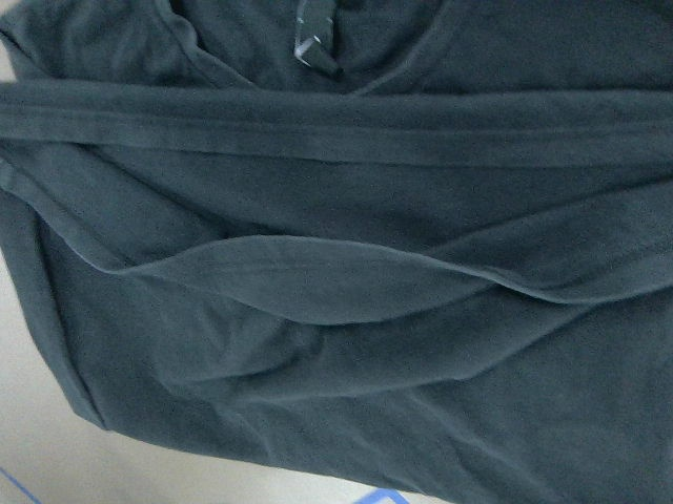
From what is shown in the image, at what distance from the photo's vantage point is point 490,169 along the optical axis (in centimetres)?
26.1

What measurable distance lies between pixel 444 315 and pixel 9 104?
30.6cm

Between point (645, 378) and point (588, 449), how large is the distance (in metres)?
0.053

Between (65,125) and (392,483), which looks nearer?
(65,125)

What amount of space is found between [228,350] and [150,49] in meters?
0.206

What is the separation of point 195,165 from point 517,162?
0.200 m

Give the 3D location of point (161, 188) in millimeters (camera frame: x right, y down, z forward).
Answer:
(-118, -41, 325)

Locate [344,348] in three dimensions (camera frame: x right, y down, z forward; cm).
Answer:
(0.4, 6.4, 31.6)

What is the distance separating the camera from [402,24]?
10.16 inches

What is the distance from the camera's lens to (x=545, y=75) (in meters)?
0.241

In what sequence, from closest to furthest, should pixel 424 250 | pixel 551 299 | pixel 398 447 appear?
pixel 551 299 < pixel 424 250 < pixel 398 447

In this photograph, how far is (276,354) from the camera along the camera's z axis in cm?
33.5

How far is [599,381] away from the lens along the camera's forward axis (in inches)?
10.69

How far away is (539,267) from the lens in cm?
26.0

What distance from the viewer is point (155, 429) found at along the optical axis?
15.75 inches

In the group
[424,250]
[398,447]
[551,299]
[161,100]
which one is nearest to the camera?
[551,299]

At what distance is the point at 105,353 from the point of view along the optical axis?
0.388 meters

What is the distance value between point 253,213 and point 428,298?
12.0 cm

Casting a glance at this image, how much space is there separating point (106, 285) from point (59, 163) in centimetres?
9.5

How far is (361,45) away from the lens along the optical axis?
0.270m

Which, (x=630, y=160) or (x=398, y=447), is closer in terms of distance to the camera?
(x=630, y=160)

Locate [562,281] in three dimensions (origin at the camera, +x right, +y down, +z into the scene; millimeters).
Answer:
(118, 17, 256)

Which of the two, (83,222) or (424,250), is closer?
(424,250)
